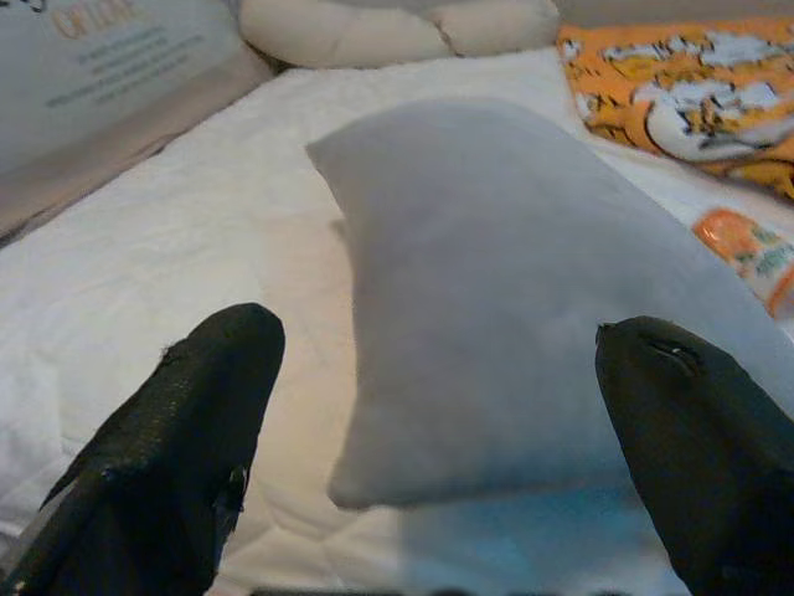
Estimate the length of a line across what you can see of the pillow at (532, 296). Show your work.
Actual size ≈ 21.6 cm
Edges: (354, 307), (743, 284)
Apparent size = √((743 - 354)² + (307 - 284)²) = 390 px
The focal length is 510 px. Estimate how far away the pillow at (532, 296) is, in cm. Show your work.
Distance from the camera = focal length × actual size / apparent size = 510 × 21.6 / 390 = 28.2 cm
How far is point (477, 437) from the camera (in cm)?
21.9
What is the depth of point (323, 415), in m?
0.386
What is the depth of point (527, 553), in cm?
31.3
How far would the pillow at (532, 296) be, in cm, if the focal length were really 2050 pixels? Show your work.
Distance from the camera = focal length × actual size / apparent size = 2050 × 21.6 / 390 = 113.5 cm
